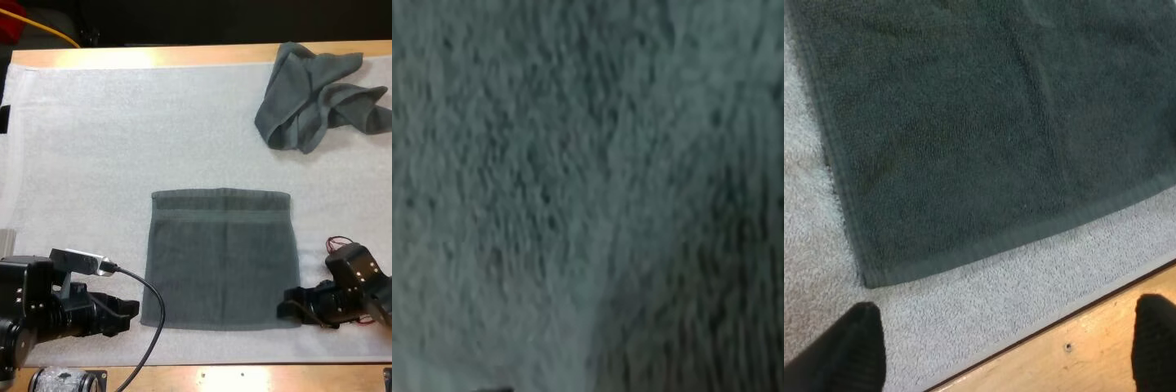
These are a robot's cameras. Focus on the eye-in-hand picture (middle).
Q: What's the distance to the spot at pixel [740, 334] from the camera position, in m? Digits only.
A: 0.115
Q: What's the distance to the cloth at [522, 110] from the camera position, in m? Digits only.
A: 0.138
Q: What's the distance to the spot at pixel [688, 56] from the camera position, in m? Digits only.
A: 0.111
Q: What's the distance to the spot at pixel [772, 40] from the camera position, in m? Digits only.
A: 0.101
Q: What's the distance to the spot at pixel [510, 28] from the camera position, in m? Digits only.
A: 0.133
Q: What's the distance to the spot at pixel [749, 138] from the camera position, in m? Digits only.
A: 0.107
